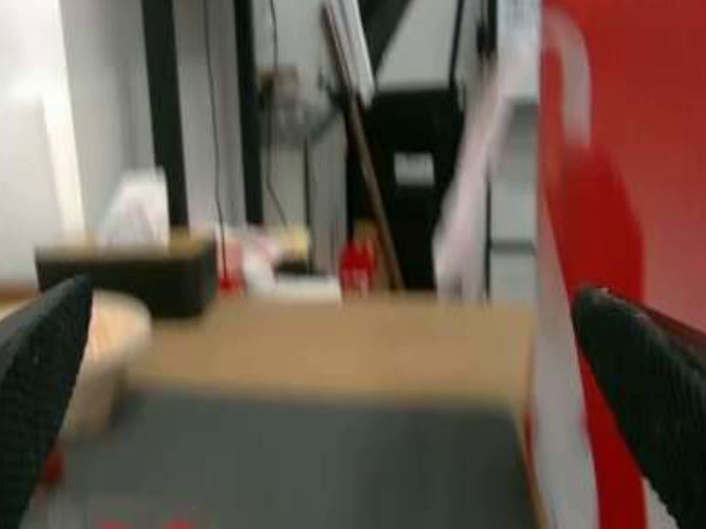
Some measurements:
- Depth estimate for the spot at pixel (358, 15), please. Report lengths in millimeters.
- 1231 millimetres.
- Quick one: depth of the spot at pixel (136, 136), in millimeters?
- 968 millimetres.
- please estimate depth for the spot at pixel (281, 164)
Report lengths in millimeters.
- 1815 millimetres.
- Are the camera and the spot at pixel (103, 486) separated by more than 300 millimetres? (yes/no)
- Yes.
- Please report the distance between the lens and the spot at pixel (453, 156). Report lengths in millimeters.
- 2612 millimetres.
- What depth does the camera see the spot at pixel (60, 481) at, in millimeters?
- 467 millimetres.
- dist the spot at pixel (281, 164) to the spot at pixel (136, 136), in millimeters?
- 862 millimetres.
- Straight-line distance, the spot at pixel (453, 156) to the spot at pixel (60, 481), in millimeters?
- 2303 millimetres.
